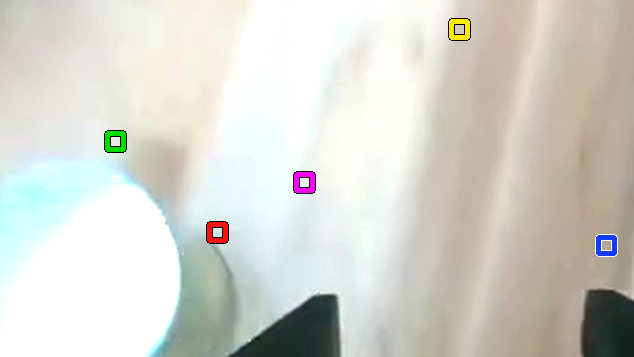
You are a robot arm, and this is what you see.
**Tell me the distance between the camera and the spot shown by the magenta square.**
31.2 cm

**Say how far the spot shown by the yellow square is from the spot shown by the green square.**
16.5 cm

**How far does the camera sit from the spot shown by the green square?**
32.2 cm

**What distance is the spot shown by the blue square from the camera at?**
29.6 cm

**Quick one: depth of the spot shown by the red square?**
30.9 cm

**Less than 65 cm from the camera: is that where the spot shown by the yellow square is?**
yep

